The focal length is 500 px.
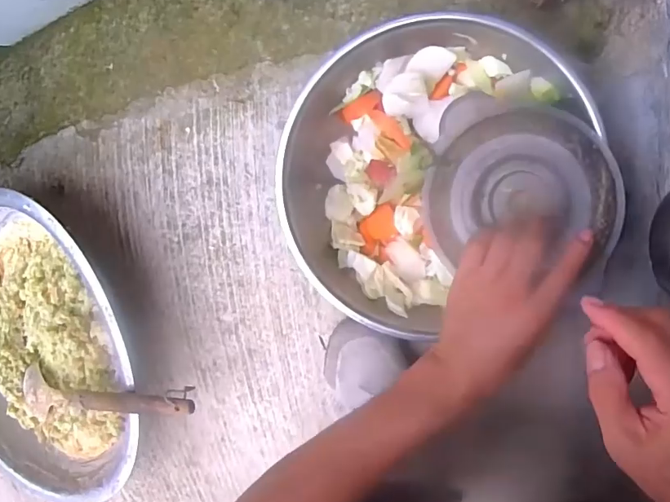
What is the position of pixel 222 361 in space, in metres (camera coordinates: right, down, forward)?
(-0.140, 0.123, 0.580)

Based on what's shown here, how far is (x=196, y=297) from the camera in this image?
0.561m

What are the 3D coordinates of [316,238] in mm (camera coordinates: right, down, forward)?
(-18, -12, 471)

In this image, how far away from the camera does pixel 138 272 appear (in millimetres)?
567

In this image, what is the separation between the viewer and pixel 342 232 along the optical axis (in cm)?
49.1

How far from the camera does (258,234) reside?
21.18 inches

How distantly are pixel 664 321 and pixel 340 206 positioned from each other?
0.324 meters

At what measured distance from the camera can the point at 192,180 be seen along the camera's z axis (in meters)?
0.537

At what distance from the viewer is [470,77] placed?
1.434 ft

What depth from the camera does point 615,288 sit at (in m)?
0.429

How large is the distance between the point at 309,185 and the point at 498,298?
0.207 m

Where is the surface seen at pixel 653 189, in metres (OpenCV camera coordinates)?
(0.295, -0.066, 0.404)

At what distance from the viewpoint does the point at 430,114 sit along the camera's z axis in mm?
440

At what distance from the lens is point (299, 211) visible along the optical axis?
17.74 inches
